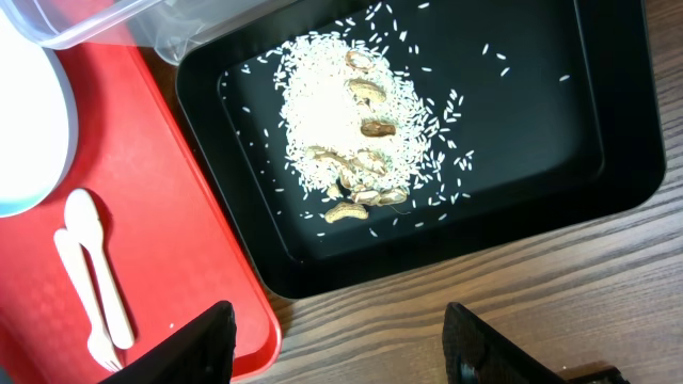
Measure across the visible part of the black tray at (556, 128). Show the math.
Actual size ≈ 26.9 cm
Edge pixels: (209, 174), (649, 54)
Size in the image = √((649 - 209)² + (174 - 54)²) = 456 px
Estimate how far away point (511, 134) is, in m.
0.24
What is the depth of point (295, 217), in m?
0.28
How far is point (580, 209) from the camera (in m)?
0.23
